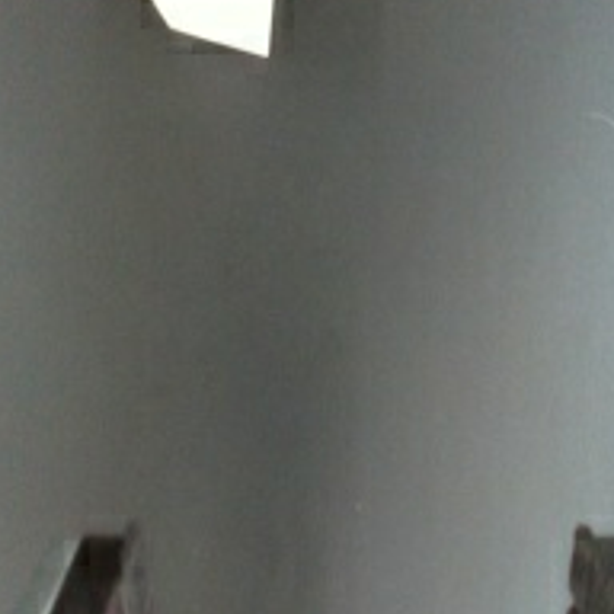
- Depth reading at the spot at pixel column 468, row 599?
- 16.1cm.
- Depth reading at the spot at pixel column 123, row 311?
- 16.1cm.
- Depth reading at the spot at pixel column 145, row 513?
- 16.3cm.
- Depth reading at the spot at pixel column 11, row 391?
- 16.3cm.
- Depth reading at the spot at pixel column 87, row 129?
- 16.0cm.
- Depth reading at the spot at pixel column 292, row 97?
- 15.7cm.
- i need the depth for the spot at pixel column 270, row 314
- 16.0cm.
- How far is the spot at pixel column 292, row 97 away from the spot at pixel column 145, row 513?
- 8.7cm.
